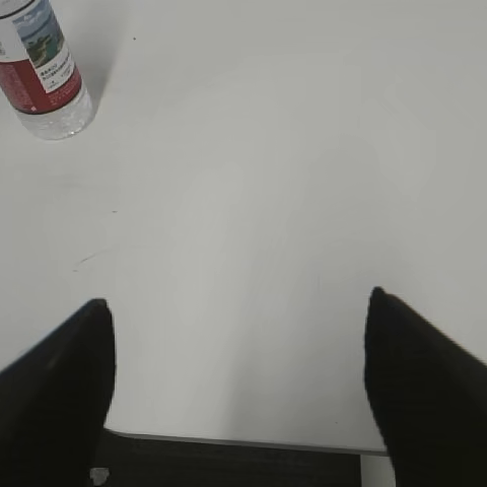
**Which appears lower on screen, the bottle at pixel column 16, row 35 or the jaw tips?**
The jaw tips

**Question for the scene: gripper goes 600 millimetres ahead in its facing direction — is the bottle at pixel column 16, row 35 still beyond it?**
No

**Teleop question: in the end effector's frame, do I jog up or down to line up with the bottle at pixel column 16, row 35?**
Up

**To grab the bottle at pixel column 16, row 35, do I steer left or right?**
Left

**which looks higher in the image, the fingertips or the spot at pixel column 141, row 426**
The fingertips

